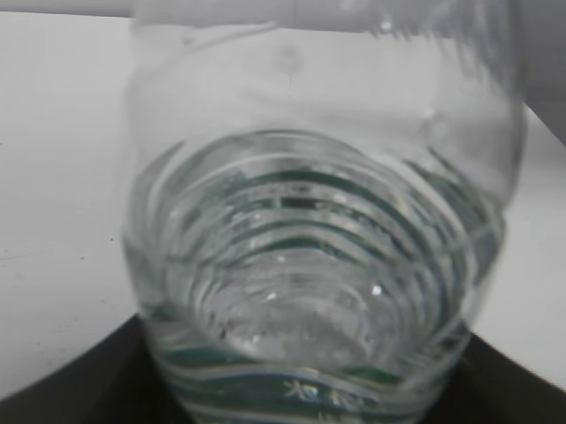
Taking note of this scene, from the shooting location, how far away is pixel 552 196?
0.829 feet

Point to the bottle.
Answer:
(318,248)

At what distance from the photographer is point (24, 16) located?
35.9 centimetres

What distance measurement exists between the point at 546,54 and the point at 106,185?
32.2cm

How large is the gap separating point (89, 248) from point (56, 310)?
0.031m

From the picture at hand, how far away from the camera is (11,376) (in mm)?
134

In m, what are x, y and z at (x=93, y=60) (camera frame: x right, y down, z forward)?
(-0.137, -0.099, 0.312)

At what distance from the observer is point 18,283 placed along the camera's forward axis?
161mm

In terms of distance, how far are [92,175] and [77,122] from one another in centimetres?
5.4

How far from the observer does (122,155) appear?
235 millimetres

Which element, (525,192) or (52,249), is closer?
(52,249)

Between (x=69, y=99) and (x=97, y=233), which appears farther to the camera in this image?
(x=69, y=99)

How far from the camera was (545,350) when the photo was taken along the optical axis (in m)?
0.166

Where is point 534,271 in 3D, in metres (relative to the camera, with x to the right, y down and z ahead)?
(0.114, 0.033, 0.200)

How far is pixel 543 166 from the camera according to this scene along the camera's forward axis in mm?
278

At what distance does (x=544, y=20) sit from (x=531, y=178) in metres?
0.135

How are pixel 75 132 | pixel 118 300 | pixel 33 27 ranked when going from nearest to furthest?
1. pixel 118 300
2. pixel 75 132
3. pixel 33 27

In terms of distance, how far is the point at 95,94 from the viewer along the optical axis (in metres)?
0.278
